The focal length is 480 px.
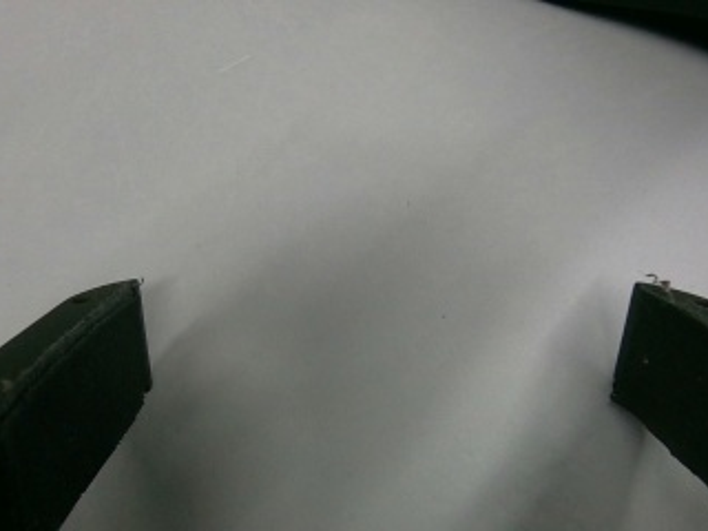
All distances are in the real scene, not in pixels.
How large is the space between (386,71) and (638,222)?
7.9cm

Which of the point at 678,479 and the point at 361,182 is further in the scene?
the point at 361,182

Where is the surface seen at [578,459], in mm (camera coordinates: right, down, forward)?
(46, 39, 99)

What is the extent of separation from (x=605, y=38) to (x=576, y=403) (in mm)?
112

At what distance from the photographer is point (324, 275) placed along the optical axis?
0.11 metres

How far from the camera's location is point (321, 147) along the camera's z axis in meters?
0.13

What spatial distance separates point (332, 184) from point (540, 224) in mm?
53

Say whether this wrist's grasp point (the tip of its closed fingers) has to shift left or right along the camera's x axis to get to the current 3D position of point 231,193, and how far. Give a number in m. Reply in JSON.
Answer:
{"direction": "left", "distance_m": 0.037}

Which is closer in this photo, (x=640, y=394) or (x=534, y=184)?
(x=640, y=394)

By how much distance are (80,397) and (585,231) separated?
0.11m

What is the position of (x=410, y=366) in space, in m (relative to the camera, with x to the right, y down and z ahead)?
(0.012, 0.022, 0.106)

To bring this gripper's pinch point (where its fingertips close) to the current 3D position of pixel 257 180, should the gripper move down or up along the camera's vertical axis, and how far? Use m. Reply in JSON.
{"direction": "up", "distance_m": 0.030}

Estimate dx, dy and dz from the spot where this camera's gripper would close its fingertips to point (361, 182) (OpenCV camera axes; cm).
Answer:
(-0.4, -2.9, 1.1)

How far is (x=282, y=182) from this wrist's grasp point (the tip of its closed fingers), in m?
0.04

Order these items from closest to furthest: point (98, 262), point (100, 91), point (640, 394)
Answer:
point (640, 394) < point (98, 262) < point (100, 91)

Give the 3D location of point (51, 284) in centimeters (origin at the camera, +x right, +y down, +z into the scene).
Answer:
(-7.2, 0.4, 11.2)

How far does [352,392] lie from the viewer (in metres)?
0.10

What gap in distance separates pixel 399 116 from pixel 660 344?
85mm

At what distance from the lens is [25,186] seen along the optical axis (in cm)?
12.2

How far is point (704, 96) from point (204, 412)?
0.519ft

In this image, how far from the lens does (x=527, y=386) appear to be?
0.343 ft

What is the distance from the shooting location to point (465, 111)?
135 millimetres

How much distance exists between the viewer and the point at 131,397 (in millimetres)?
79

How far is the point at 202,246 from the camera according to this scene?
0.382 feet

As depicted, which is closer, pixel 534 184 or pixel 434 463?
pixel 434 463

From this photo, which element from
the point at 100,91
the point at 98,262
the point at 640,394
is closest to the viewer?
the point at 640,394

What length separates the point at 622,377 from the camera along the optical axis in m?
0.09
